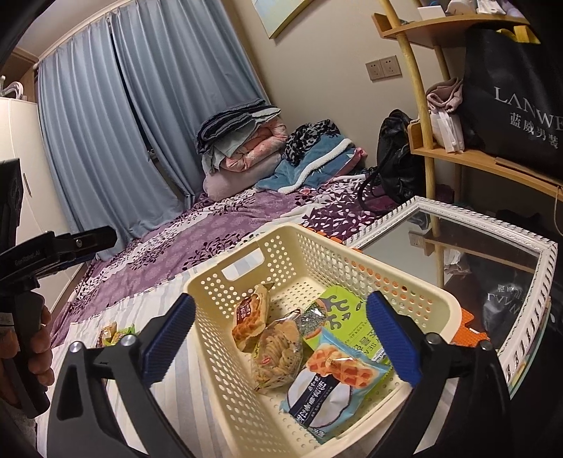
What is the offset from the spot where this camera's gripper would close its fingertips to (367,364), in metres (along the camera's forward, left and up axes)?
(0.018, -0.071, -0.074)

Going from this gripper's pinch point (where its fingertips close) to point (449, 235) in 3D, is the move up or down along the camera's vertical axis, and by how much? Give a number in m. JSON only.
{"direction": "up", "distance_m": 0.030}

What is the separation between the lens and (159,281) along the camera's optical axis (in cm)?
74.8

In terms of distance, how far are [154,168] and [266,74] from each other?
3.658 feet

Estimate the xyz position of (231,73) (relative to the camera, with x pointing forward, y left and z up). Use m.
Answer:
(1.332, 0.386, 1.246)

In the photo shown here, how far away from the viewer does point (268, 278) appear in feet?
1.14

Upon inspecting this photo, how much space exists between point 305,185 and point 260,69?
1.21m

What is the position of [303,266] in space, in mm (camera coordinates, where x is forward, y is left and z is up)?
(360, -38, -57)

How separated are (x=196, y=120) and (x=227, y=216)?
3.079ft

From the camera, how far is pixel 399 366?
0.218 feet

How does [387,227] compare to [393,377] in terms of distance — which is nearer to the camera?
[393,377]

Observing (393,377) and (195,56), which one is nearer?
(393,377)

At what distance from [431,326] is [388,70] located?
35.07 inches

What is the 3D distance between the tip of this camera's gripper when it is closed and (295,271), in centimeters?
24.4

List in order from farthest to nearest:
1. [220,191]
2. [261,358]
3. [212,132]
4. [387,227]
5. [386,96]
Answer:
[220,191] → [212,132] → [386,96] → [387,227] → [261,358]

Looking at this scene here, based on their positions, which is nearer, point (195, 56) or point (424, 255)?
point (424, 255)

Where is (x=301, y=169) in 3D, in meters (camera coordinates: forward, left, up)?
(1.082, -0.107, 0.326)

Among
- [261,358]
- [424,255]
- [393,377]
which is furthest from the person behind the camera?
[424,255]

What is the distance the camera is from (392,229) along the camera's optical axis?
1.410ft

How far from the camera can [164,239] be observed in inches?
45.06

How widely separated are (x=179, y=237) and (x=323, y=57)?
1.22m

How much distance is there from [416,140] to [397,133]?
0.613ft

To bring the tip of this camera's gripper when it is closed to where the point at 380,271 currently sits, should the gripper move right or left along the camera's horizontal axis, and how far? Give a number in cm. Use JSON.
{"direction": "right", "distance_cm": 9.4}

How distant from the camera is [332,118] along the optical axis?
1.08m

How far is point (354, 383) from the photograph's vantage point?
14.2 centimetres

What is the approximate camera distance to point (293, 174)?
3.711 feet

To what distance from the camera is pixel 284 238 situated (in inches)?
13.57
